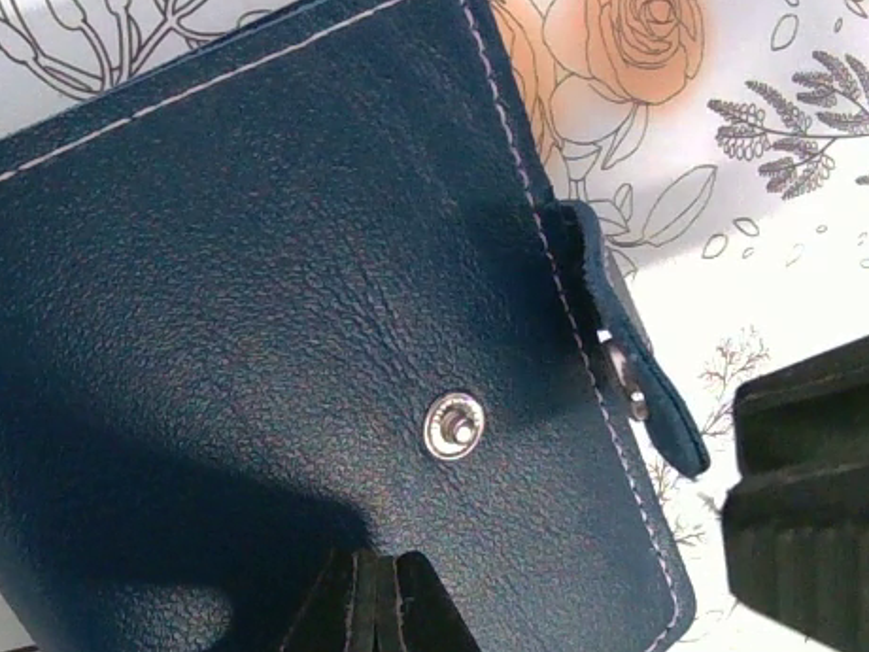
On the wrist cam picture, the wallet is away from where the fingers aim, vertically, by 0.028 metres up.
The left/right displacement of the wallet relative to the tool tip is 0.013 metres left.
Along the tool axis, the wallet sits beyond the tool tip by 0.006 metres.
